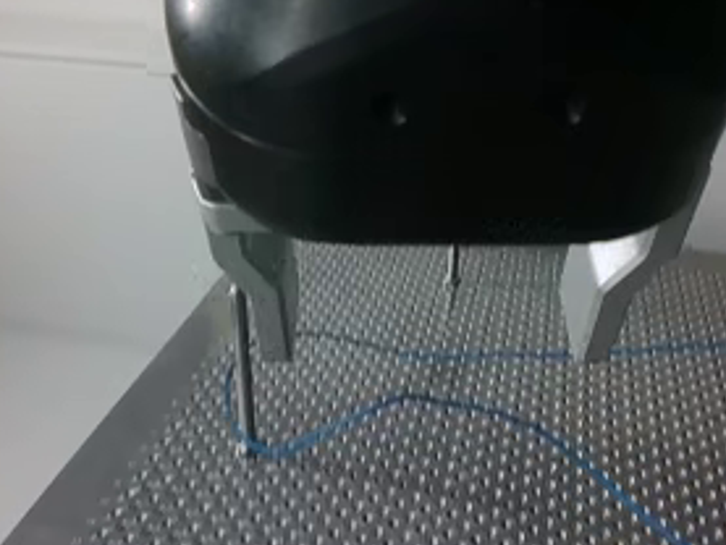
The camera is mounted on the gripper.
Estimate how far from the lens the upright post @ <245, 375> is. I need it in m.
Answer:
Approximately 0.60m.
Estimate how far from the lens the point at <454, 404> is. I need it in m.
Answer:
Approximately 0.69m.
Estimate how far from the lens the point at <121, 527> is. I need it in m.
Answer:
Approximately 0.57m.
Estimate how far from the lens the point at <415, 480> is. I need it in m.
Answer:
Approximately 0.61m.
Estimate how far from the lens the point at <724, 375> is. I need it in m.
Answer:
Approximately 0.74m.
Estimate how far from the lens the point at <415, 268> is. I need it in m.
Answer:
Approximately 0.91m.
